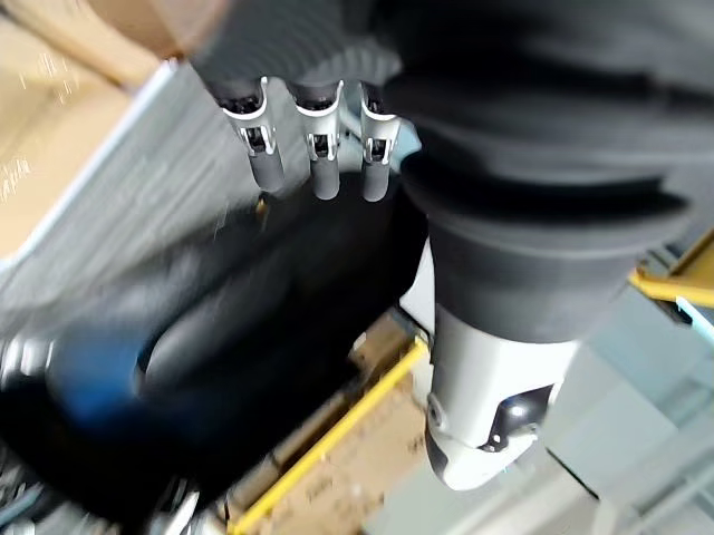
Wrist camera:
What distance separates the spot at pixel column 495, row 313 from the camera? Reply in plain English. The spot at pixel column 495, row 313 sits about 8.5 cm away.
Along the viewing direction, how far away is the spot at pixel column 503, row 297? Reply in plain English. It's roughly 7.9 cm from the lens.
How far apart, point to point, are the spot at pixel column 488, row 85 and the spot at pixel column 495, row 313? Reply in plain English. They're about 5.1 cm apart.
Is the distance from the camera to the spot at pixel column 241, row 105 smaller than the distance from the camera to the spot at pixel column 559, row 169? Nope.
Depth to the spot at pixel column 621, row 244, please. Reply in plain English. Roughly 6.0 cm from the viewpoint.
In terms of depth, which comes first from the camera: the spot at pixel column 515, row 310 or the spot at pixel column 488, row 85? Reply in plain English. That would be the spot at pixel column 488, row 85.
So how far is the spot at pixel column 241, row 105 from the spot at pixel column 621, row 244? Reply in plain English. roughly 11.4 cm
